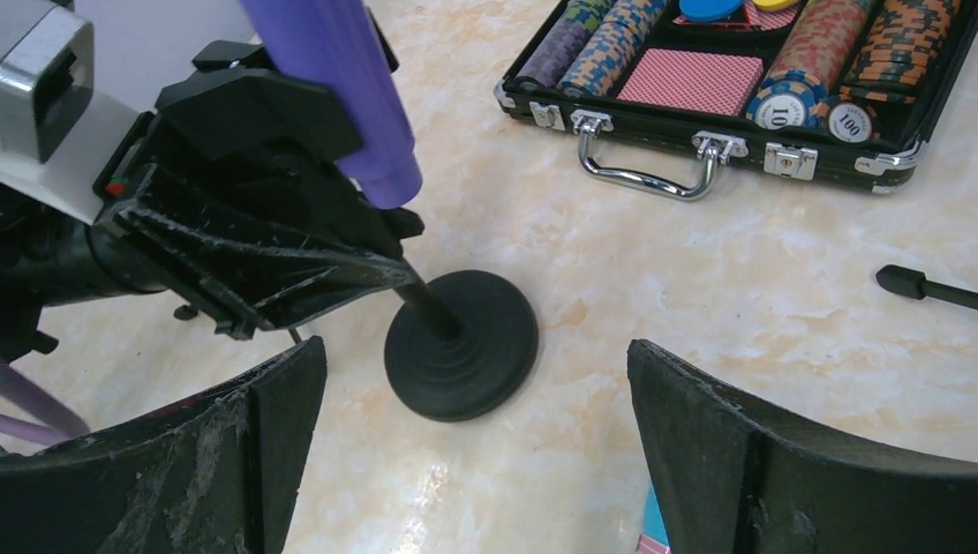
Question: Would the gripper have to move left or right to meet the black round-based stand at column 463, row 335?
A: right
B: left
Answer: B

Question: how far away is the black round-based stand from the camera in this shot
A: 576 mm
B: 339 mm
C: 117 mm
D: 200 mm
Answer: B

